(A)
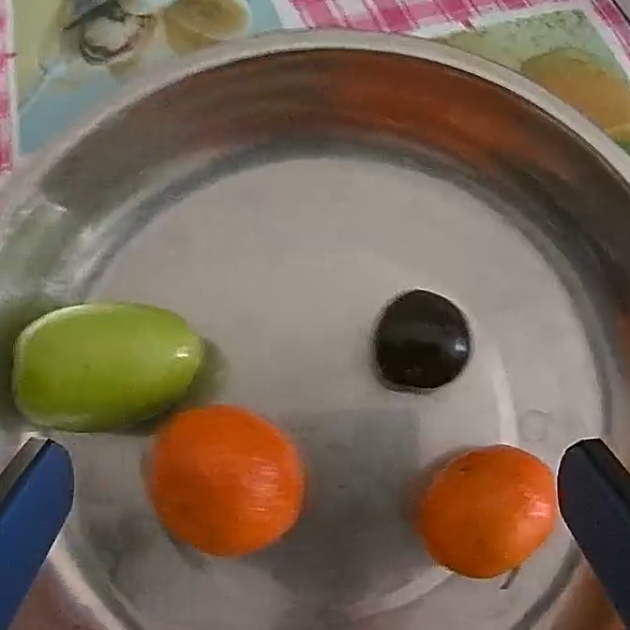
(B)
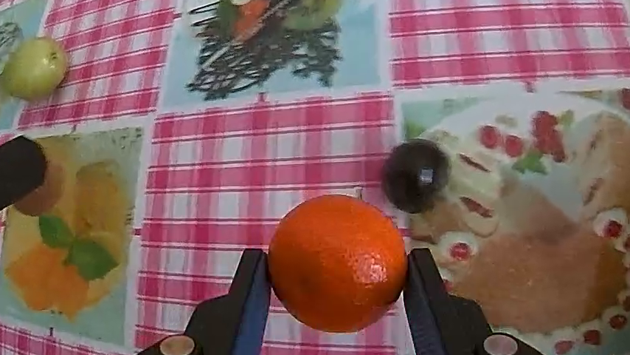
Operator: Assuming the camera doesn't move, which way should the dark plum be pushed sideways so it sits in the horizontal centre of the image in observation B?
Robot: Left
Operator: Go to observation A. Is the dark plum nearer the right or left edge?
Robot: Right
